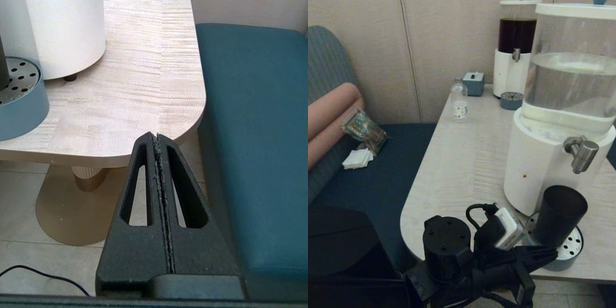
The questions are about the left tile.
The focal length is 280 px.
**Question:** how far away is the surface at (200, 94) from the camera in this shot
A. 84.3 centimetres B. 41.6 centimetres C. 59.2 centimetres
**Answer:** B.

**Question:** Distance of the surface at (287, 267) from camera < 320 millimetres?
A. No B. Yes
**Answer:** A.

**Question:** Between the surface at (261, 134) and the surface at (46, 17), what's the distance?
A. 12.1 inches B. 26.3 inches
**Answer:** B.

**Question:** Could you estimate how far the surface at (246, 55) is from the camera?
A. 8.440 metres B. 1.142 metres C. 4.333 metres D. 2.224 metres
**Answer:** B.

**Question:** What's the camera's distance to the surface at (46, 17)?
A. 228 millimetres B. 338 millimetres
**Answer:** B.

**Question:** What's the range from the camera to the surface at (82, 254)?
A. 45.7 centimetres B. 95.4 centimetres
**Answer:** B.

